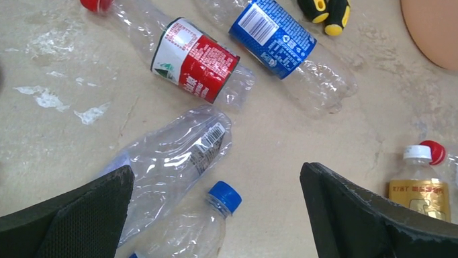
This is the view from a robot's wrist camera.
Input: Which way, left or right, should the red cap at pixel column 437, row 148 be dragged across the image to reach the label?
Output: left
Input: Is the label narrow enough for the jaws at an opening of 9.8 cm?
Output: yes
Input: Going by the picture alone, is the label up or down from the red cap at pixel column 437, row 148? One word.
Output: up
